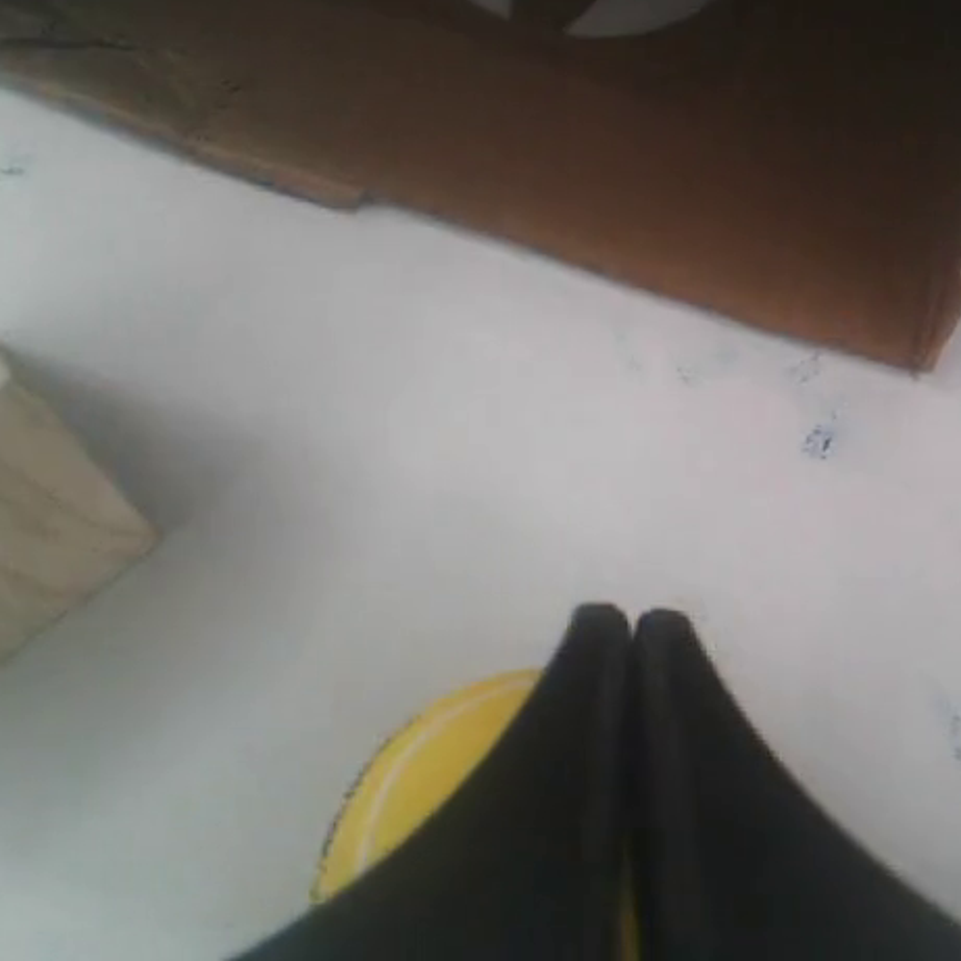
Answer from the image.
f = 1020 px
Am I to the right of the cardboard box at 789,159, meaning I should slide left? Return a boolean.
false
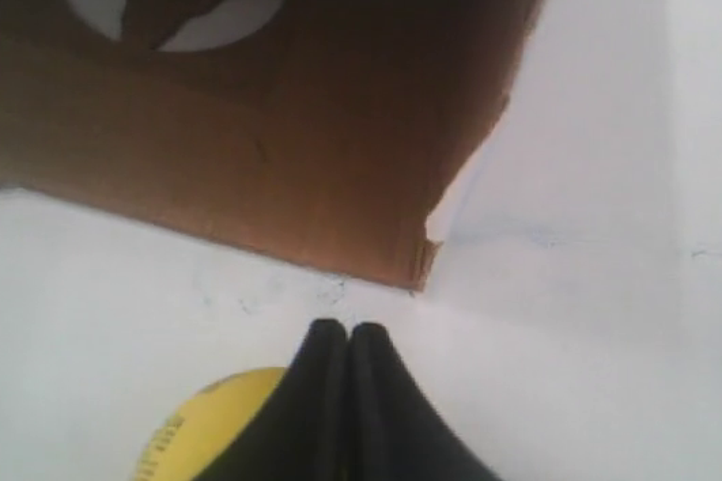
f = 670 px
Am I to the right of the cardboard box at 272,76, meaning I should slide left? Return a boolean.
true
